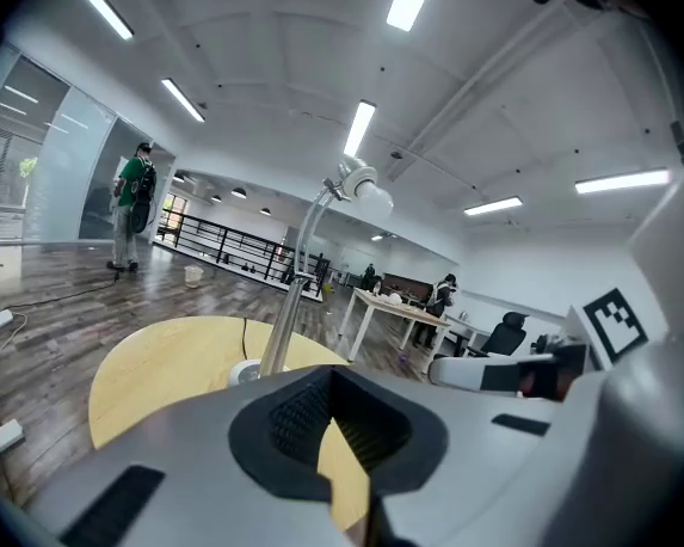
I need the actual distance from the surface at column 244, row 153 to the surface at column 380, row 269, not the on-screen one. (in m)
About 5.06 m.
What's the z-distance of the surface at column 244, row 153 from the camera, in m?
About 3.61 m.
Can you tell how far the surface at column 266, row 217 is from the camera, in m?
About 4.93 m.
